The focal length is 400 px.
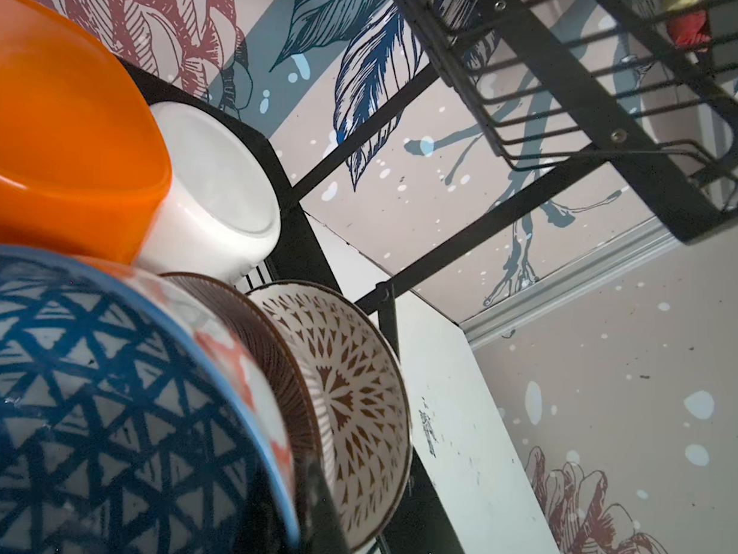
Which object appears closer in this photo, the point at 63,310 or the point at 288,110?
the point at 63,310

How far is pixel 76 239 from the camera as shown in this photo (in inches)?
4.25

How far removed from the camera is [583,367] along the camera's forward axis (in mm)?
750

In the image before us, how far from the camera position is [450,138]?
0.538m

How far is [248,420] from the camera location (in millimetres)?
68

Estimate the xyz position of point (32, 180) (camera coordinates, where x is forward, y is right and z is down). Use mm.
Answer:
(89, -88, -23)

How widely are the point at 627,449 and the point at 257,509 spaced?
0.739m

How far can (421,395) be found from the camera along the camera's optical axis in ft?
1.636

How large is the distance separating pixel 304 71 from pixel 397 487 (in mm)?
376

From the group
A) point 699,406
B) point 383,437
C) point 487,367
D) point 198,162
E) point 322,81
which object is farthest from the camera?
point 487,367

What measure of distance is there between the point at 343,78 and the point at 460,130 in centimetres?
17.3

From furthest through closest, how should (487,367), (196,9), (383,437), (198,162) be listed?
(487,367) → (196,9) → (198,162) → (383,437)

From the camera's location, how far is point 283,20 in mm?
368

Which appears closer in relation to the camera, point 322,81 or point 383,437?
point 383,437

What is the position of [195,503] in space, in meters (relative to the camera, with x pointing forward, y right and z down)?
(0.122, -0.055, 0.066)

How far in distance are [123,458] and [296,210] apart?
209mm

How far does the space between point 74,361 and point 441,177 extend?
1.729 feet

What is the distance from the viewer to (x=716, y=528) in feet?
2.000

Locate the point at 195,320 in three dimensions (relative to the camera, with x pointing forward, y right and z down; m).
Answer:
(0.073, -0.033, 0.008)

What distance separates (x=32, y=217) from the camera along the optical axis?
93 mm

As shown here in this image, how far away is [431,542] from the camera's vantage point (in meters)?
0.257

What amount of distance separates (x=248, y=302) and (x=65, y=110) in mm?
81

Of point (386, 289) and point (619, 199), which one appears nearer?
point (386, 289)
